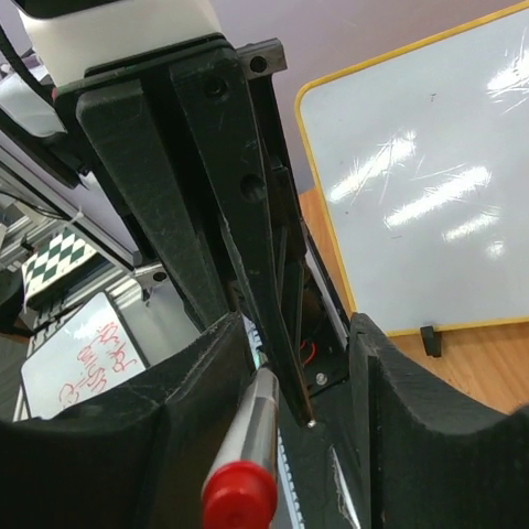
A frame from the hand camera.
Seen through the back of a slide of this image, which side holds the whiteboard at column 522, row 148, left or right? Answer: Left.
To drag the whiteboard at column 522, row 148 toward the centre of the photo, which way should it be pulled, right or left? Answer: Left.
